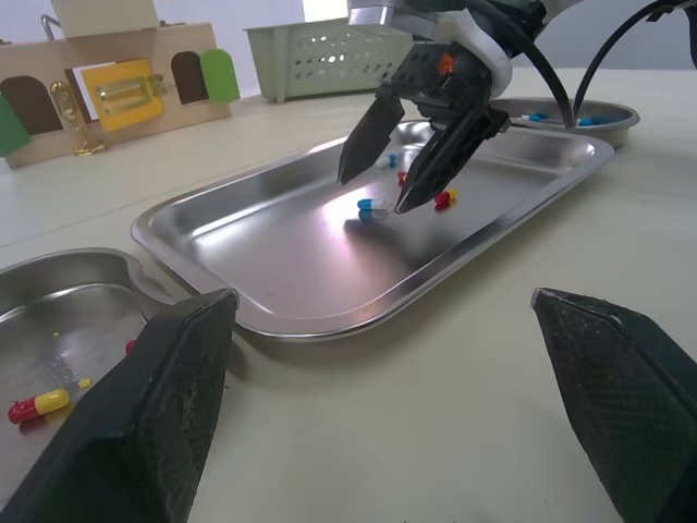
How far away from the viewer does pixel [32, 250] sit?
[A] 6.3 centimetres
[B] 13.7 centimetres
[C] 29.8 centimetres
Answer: C
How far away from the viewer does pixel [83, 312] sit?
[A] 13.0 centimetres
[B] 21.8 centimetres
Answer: B
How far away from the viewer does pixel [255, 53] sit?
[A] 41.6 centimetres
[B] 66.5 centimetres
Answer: B
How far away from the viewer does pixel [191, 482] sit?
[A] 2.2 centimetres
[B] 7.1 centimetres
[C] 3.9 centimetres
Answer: B
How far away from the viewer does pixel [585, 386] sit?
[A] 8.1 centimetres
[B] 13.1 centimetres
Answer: A
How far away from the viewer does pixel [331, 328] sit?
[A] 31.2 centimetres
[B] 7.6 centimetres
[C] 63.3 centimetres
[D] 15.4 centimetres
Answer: D
